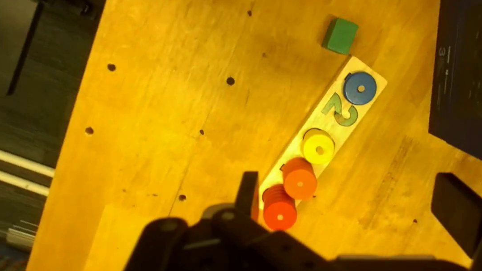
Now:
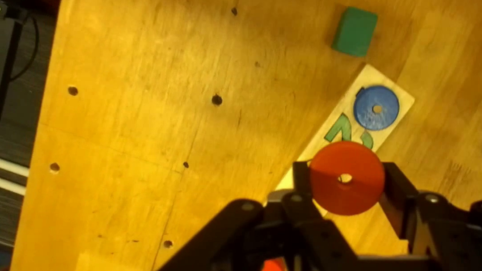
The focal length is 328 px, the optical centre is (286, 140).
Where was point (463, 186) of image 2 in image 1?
[413, 155]
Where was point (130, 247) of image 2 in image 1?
[150, 200]
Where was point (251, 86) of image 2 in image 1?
[258, 71]
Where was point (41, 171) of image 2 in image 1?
[77, 133]
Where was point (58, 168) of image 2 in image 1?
[92, 132]
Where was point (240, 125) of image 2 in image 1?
[247, 102]
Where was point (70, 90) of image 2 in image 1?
[109, 66]
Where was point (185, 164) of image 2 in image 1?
[201, 131]
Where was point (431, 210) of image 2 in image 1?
on the gripper
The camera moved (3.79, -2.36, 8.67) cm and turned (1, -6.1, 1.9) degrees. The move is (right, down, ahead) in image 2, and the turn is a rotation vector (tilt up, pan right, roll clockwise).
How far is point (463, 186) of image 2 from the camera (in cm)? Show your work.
Match in image 1: (413, 155)
Lens distortion: small
Without the rotation = (413, 155) rotated by (-1, 6.1, -1.9) degrees = (456, 157)
Disparity in y = 157 − 186 = -29 px
Pixels from centre = 157 − 140 = 17 px
Depth = (focal length × move down − pixels from centre × move ahead) / disparity = (328 × (-2.36) − 17 × 8.67) / (-29) = (-774.08 − 147.39) / (-29) = -921.47 / (-29) = 31.8 cm
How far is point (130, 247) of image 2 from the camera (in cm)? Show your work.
Match in image 1: (150, 200)
Lens distortion: small
Without the rotation = (150, 200) rotated by (-1, 6.1, -1.9) degrees = (191, 207)
Disparity in x = 191 − 130 = 61 px
Pixels from centre = 191 − 286 = -95 px
Depth = (focal length × move right − pixels from centre × move ahead) / disparity = (328 × 3.79 − (-95) × 8.67) / 61 = (1243.12 − (-823.65)) / 61 = 2066.77 / 61 = 33.9 cm
